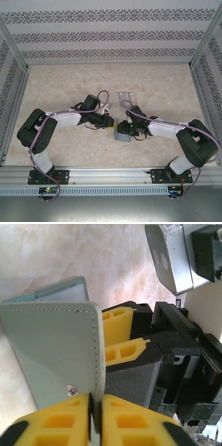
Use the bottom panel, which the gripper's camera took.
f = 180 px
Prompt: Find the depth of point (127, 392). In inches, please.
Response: 4.1 in.

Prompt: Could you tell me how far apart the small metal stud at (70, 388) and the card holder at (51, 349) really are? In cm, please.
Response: 2.5 cm.

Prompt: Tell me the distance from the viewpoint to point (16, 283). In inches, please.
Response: 4.5 in.

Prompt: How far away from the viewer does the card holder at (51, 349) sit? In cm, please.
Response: 9.4 cm.

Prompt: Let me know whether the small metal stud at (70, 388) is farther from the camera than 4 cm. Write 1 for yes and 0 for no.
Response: 1

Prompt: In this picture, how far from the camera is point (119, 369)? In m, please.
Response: 0.097 m.

